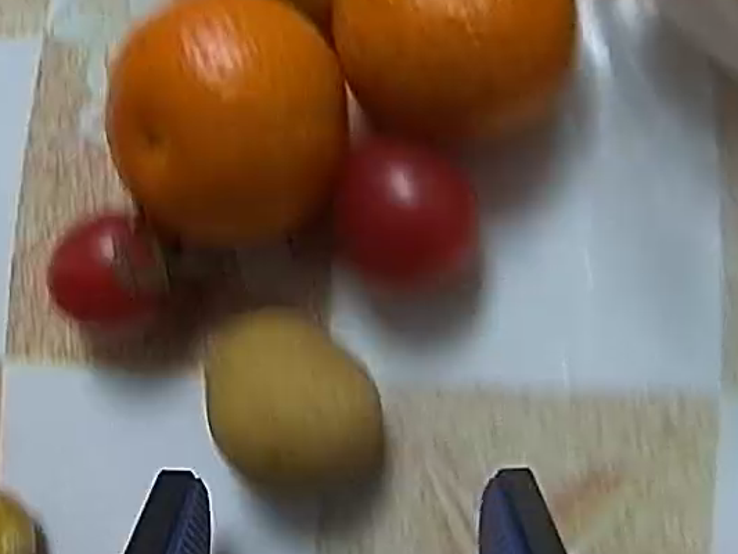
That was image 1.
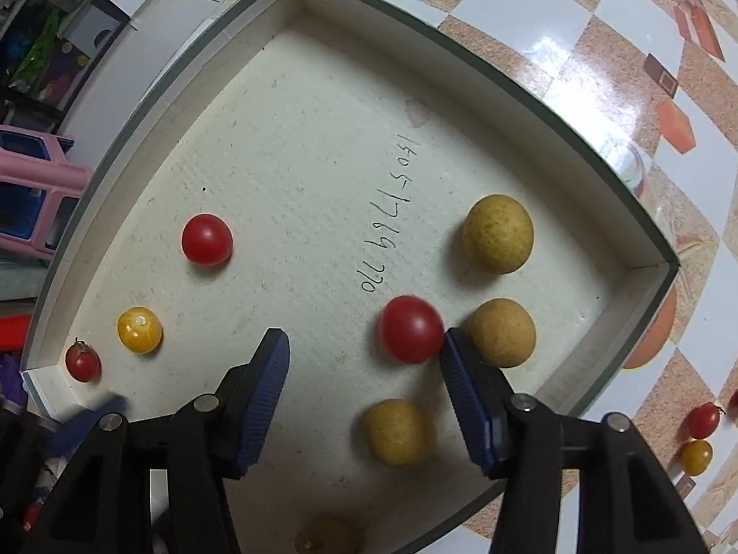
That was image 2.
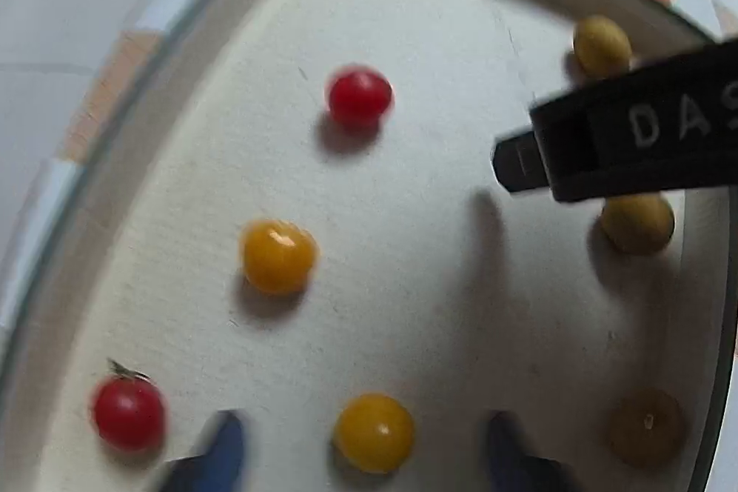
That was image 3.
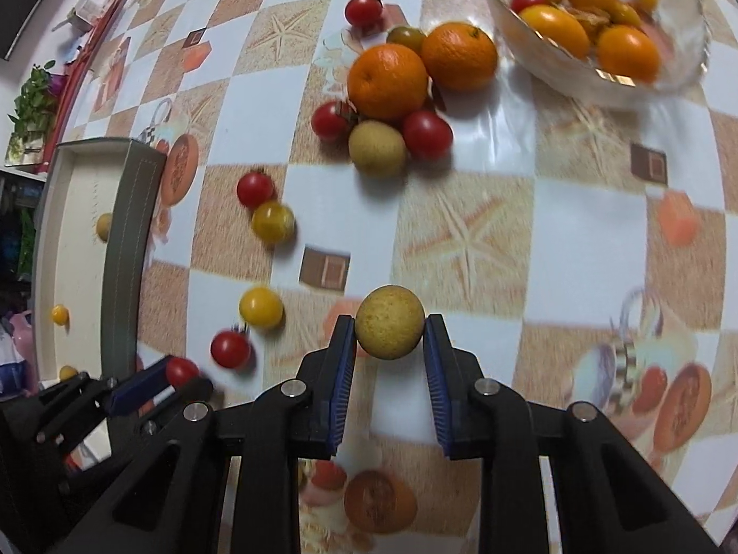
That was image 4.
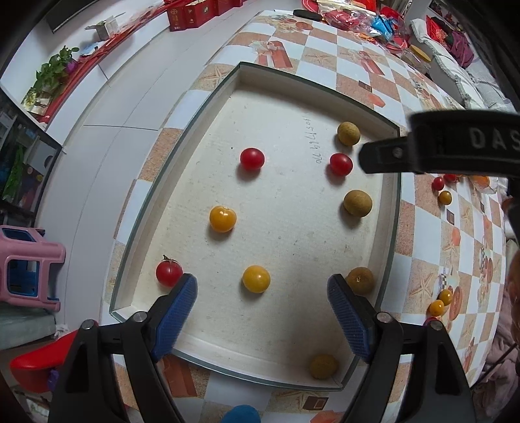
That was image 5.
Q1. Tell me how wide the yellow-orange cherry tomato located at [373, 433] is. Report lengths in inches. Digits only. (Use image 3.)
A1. 0.9

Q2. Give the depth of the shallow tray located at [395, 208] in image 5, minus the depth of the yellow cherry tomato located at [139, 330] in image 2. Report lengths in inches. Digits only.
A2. 1.4

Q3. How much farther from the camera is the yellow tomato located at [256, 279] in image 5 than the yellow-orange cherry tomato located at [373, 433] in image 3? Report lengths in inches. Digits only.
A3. 1.2

